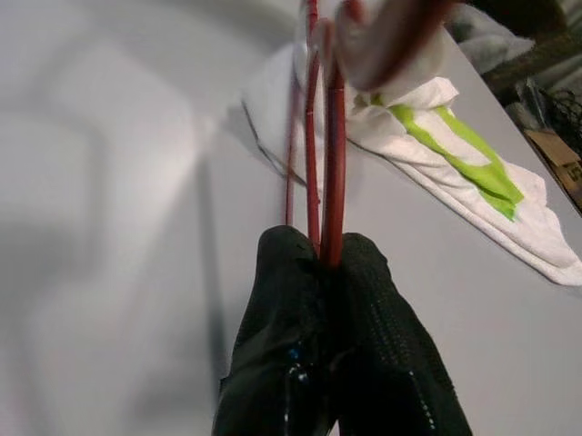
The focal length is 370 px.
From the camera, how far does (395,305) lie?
0.217ft

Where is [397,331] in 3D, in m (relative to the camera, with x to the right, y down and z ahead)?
(0.018, 0.020, 0.062)

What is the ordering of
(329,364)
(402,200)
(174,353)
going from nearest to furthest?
1. (329,364)
2. (174,353)
3. (402,200)

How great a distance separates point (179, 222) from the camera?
0.606 feet

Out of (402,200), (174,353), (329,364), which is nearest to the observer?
(329,364)

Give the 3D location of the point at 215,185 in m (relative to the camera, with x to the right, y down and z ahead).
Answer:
(-0.041, -0.016, 0.207)

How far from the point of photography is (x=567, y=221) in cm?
43.7

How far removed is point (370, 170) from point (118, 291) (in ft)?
0.678

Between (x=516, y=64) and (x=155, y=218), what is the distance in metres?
1.237

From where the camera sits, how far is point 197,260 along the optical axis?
0.179 metres

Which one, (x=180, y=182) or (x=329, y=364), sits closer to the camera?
(x=329, y=364)

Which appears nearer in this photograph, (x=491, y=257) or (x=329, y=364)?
(x=329, y=364)

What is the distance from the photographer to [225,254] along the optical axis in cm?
18.8

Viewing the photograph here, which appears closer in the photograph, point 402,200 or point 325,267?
point 325,267

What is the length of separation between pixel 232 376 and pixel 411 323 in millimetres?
32

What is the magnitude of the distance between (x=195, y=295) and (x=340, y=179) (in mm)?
115

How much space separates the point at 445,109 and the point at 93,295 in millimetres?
370

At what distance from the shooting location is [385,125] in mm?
314

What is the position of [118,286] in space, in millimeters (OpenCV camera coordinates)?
(-71, 30, 155)

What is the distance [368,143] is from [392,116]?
0.126ft

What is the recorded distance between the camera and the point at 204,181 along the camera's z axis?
0.672 ft

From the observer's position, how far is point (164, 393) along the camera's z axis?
143mm

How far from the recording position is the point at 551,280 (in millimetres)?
359
